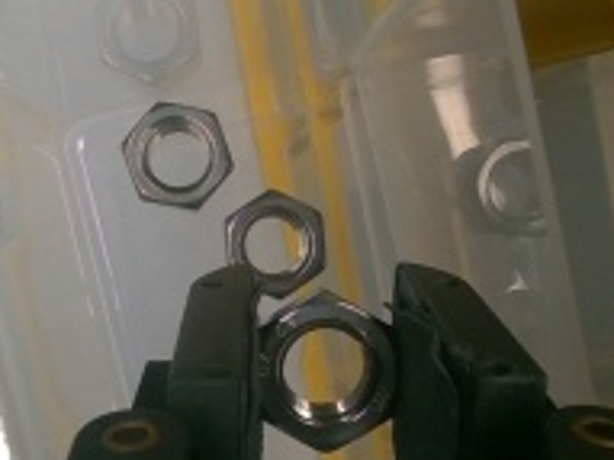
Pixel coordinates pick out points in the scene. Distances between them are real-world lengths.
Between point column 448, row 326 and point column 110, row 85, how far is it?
31.4 centimetres.

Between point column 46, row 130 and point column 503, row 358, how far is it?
32.5 centimetres.

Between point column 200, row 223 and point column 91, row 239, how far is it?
5.8 centimetres.

